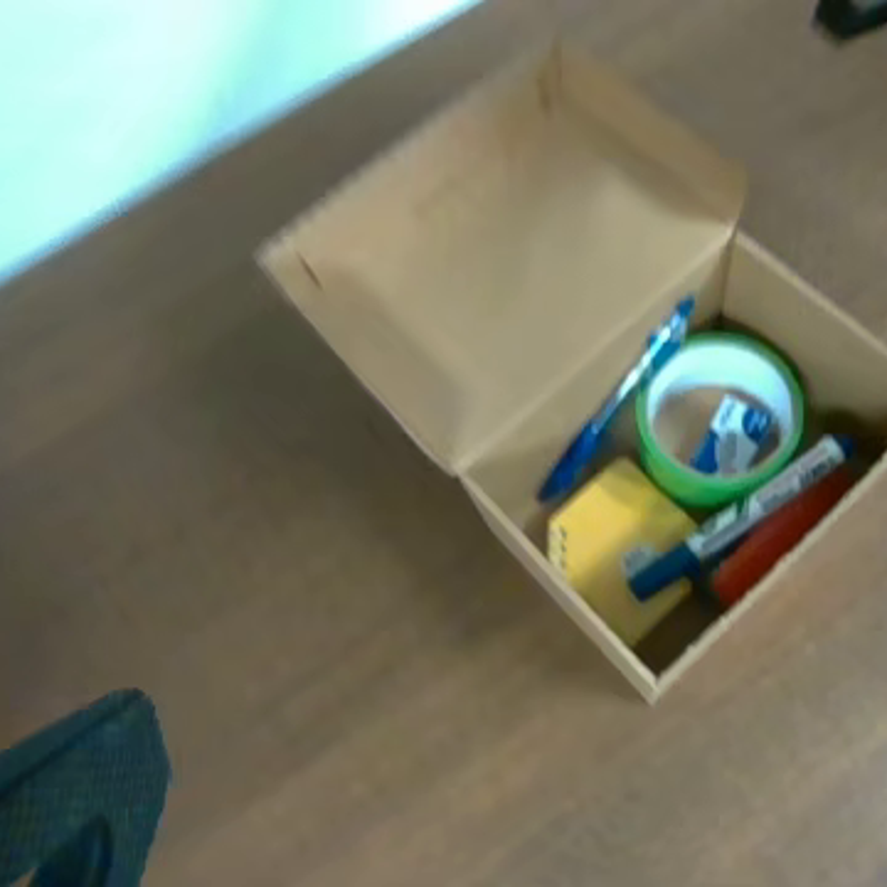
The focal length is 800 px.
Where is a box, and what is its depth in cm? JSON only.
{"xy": [489, 267], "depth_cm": 41.5}
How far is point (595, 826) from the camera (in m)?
0.408
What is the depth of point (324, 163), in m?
0.584
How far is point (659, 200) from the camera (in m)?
0.421
